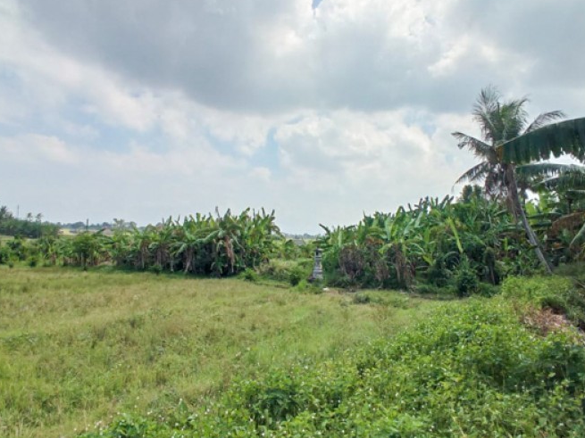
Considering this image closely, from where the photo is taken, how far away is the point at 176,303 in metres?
9.61

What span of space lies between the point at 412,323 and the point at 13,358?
633 centimetres

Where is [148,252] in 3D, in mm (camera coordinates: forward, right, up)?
(18677, -6962, -1639)

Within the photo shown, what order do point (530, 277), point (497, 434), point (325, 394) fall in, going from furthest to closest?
point (530, 277) → point (325, 394) → point (497, 434)

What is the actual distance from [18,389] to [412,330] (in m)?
5.07

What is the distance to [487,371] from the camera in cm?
382

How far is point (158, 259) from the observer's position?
18.3 m

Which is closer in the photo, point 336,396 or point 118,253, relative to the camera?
point 336,396

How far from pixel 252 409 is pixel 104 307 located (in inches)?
295

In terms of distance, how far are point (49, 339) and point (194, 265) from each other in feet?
38.2

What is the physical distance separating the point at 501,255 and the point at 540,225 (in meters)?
1.81

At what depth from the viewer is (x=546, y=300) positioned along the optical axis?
738 centimetres

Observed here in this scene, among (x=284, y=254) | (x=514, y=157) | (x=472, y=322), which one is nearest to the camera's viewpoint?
(x=514, y=157)

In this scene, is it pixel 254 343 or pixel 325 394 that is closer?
pixel 325 394

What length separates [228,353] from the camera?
221 inches

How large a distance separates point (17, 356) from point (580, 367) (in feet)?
22.8

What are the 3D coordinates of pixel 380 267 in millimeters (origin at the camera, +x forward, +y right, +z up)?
(13857, 3308, -1774)

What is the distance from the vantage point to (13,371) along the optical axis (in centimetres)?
495

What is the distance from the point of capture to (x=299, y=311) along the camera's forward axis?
876cm

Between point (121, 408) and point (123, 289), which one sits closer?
point (121, 408)

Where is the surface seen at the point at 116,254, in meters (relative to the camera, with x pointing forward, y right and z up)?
(19.53, -8.89, -1.80)

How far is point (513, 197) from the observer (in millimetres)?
12348

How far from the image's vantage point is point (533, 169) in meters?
10.9
